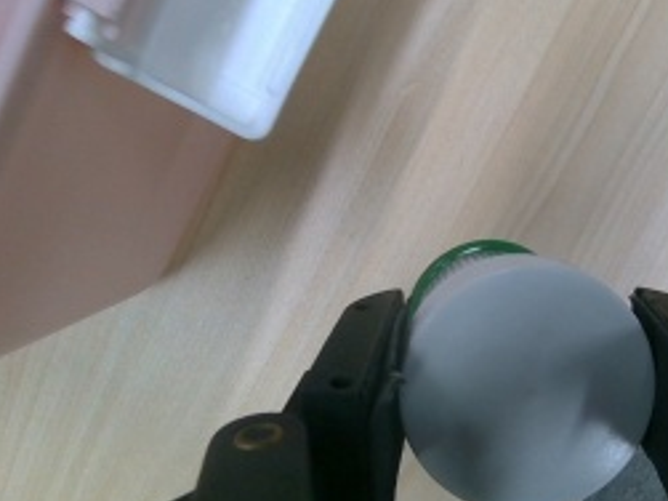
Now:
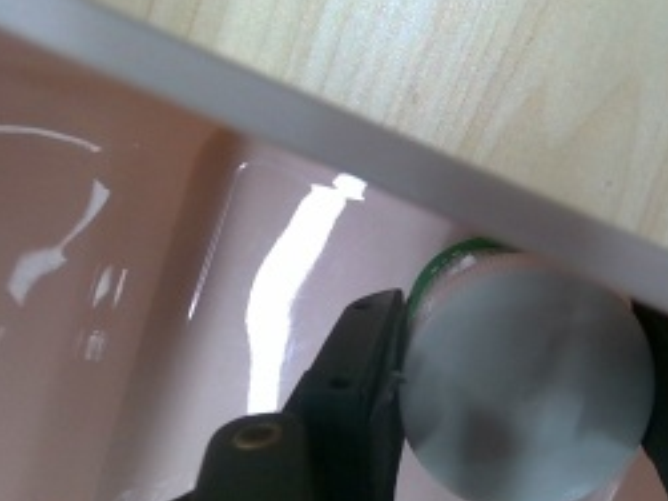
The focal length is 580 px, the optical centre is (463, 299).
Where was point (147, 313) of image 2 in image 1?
out of view
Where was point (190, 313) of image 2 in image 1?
out of view
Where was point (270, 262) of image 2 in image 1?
out of view
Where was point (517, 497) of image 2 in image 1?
moved
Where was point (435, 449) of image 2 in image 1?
moved
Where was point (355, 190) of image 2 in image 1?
out of view
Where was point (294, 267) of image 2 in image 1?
out of view
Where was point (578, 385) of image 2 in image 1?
moved
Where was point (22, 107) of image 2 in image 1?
out of view
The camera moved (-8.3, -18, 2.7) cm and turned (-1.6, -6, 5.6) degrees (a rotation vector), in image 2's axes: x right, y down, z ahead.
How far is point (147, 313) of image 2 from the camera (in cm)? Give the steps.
In image 1: out of view, so can't triangulate
Depth by eye ≈ 15.7 cm
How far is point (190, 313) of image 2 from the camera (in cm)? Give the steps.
In image 1: out of view, so can't triangulate
Depth by eye ≈ 15.7 cm
